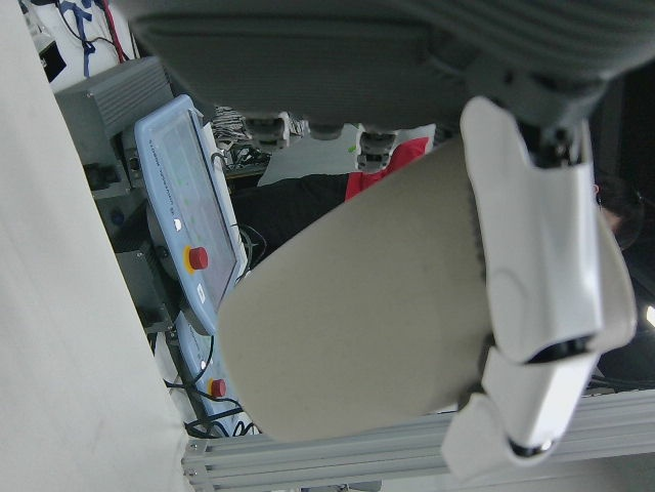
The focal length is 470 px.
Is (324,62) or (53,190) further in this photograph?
(53,190)

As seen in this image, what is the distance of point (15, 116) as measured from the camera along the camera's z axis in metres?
0.35

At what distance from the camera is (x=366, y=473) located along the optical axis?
523 mm

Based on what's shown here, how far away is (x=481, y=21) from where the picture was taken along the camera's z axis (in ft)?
0.20

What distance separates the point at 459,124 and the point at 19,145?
36.4cm

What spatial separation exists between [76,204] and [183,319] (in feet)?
1.08

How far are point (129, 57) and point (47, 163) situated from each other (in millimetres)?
411

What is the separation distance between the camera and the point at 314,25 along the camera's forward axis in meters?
0.07

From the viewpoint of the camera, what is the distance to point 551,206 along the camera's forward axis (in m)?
0.07

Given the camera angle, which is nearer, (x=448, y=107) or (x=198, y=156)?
(x=448, y=107)

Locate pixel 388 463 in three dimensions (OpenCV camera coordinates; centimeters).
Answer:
(6.5, 24.0, 51.6)

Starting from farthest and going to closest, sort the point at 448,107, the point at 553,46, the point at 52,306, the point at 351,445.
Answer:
the point at 351,445 > the point at 52,306 > the point at 448,107 > the point at 553,46

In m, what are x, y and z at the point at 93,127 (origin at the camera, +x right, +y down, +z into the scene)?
(-0.254, -0.125, 0.509)

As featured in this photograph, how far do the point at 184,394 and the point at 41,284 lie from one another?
1.393ft

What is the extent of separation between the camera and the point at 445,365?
109mm

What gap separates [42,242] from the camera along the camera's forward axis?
0.36 m

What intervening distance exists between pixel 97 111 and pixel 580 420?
1.960 ft

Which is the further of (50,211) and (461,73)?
(50,211)

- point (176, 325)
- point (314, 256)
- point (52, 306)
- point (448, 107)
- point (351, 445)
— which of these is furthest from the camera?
point (176, 325)

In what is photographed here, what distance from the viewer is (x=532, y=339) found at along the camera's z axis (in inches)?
3.11

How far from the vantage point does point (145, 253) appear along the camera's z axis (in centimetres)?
55.9

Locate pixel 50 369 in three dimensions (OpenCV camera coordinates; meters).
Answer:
(-0.206, 0.093, 0.348)

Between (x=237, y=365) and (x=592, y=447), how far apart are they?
49.2 cm
